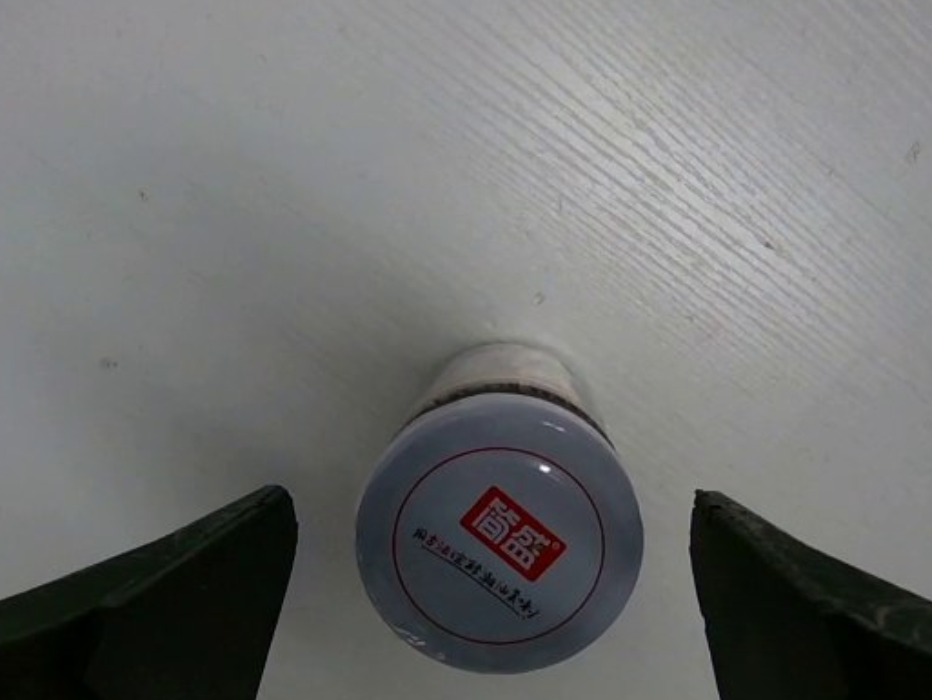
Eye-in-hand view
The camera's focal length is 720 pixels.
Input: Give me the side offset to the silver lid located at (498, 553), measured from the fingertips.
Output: right: 0.2cm
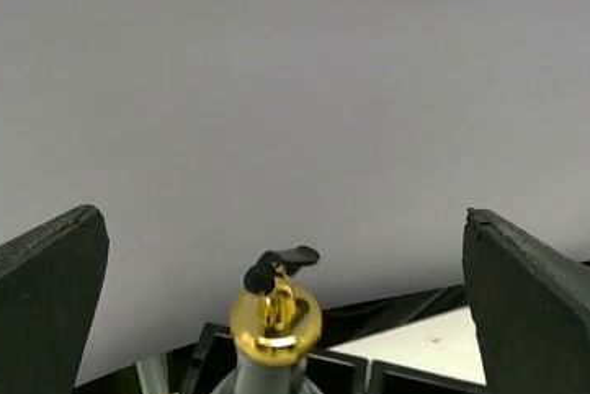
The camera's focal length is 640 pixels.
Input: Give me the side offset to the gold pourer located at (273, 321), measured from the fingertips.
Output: left: 0.6cm
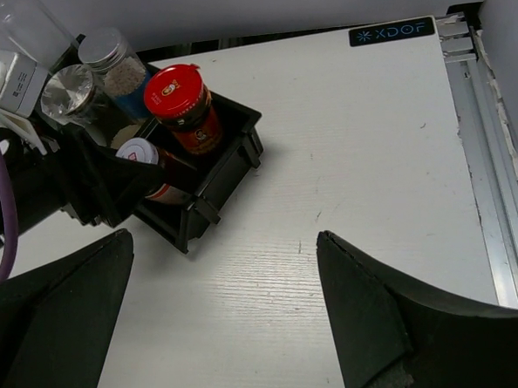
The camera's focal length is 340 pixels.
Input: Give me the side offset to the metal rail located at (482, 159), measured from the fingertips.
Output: right: 28.8cm
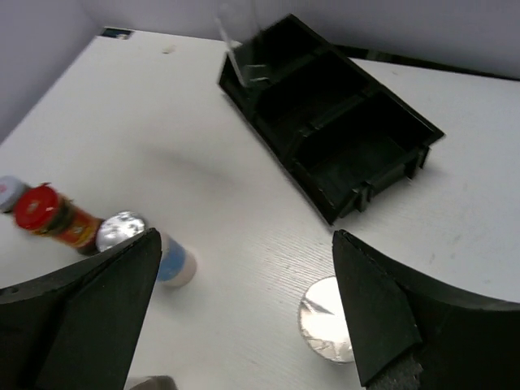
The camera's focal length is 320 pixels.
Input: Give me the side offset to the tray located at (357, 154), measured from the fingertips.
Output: right: 15.7cm
